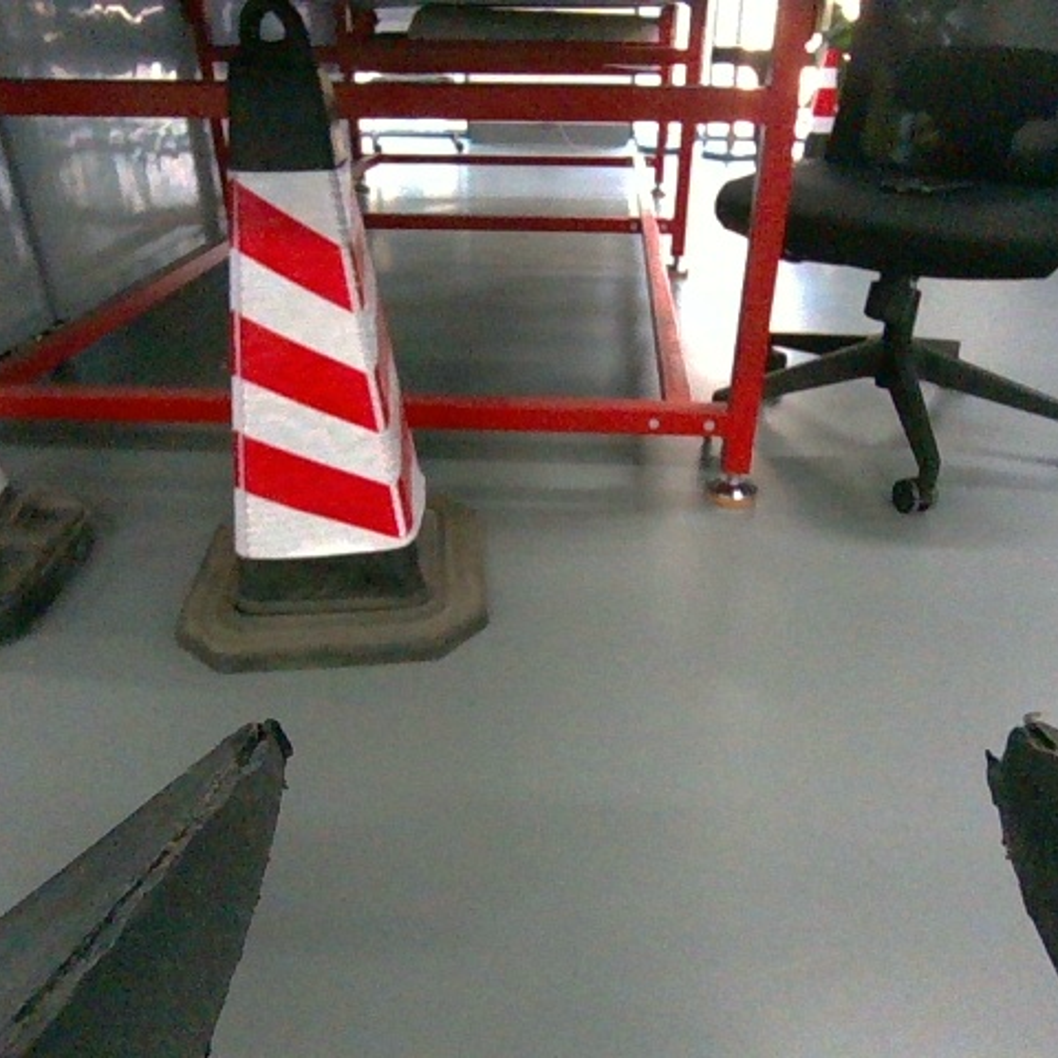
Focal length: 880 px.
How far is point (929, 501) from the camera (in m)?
1.308
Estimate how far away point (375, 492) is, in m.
1.004
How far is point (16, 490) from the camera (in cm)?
120.4
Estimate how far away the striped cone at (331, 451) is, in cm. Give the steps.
Physical span ≈ 58.8 cm
Edge pixels: (331, 109), (331, 664)
Span in the image = 664 − 109 = 555 px
Distance = focal length × physical span / span in the image = 880 × 58.8 / 555 = 93.2 cm
